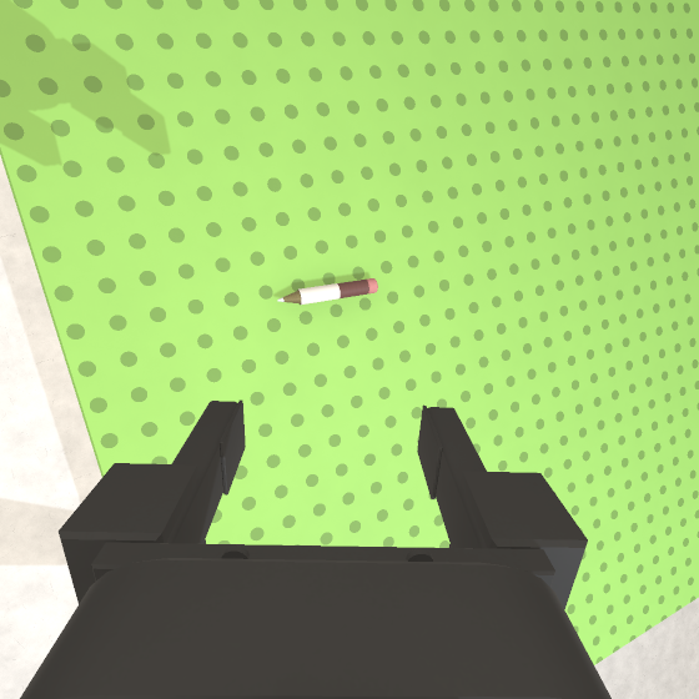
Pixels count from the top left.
Q1. Is the gripper going to be short of the marker at (332,291) even after moving 30 centimetres in the direction it points?
A. No
B. Yes
A1. A.

Q2. which direction should the robot hand go, and how much, to face the spot at pixel (496,234) straight on
A. left: 17 centimetres, up: 3 centimetres
B. right: 17 centimetres, down: 3 centimetres
C. left: 17 centimetres, down: 3 centimetres
D. right: 17 centimetres, up: 3 centimetres
A2. D.

Q3. how much further forward from the gripper tips to the spot at pixel (496,234)
A. 8 centimetres
B. 31 centimetres
C. 64 centimetres
D. 15 centimetres
A3. B.

Q4. What forward distance along the tool axis separates the fingertips from the spot at pixel (110,300)?
A. 19 centimetres
B. 13 centimetres
C. 9 centimetres
A4. A.

Q5. Depth of the spot at pixel (151,114) from the viewer?
A. 21 centimetres
B. 14 centimetres
C. 32 centimetres
A5. C.

Q6. From the end effector's own viewpoint, up or down to point at the spot at pixel (151,114)?
A. down
B. up
A6. B.

Q7. Compared with the jaws, is the spot at pixel (151,114) on the left or the right?
A. left
B. right
A7. A.

